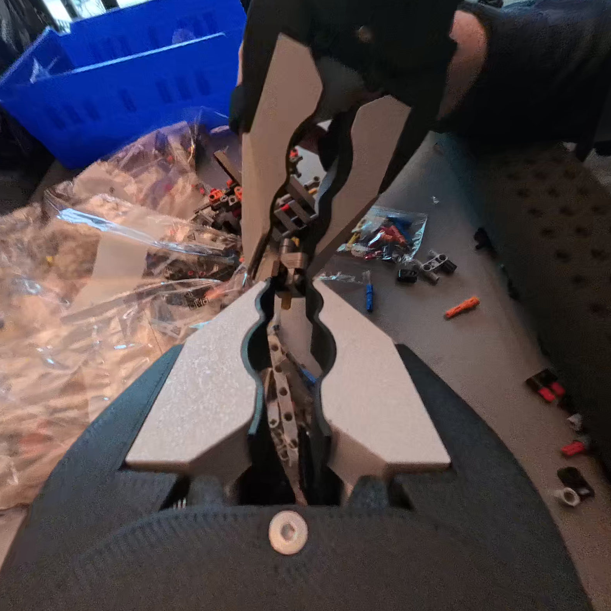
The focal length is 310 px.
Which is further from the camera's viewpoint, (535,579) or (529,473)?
(529,473)

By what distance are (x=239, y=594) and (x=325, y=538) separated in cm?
1.4

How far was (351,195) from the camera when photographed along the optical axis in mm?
157

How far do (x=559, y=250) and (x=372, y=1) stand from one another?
193 millimetres

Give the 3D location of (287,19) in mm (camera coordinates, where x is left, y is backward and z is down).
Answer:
(8, -132, -117)

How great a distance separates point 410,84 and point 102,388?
0.776ft

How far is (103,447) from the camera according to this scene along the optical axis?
0.063m

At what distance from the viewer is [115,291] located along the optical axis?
0.250 m

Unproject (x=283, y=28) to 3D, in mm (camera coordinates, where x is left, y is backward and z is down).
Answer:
(10, -133, -114)

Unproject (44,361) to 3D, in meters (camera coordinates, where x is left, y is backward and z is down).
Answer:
(0.169, -0.192, 0.036)

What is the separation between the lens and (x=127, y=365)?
196mm

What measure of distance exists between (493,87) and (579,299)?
175mm

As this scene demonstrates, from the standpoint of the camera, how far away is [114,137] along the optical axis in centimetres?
40.1

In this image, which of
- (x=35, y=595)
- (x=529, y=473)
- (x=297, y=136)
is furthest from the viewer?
(x=529, y=473)

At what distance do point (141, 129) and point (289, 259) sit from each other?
381mm

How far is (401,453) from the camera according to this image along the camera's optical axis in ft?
0.212

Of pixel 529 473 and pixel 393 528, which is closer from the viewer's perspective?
pixel 393 528

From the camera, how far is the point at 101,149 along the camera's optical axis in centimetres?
41.3

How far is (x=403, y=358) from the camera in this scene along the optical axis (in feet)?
0.295

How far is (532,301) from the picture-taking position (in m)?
0.217

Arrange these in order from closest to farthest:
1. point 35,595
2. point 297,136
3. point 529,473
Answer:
1. point 35,595
2. point 297,136
3. point 529,473

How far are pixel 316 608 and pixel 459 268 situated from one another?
0.847ft

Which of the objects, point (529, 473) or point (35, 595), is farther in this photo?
point (529, 473)
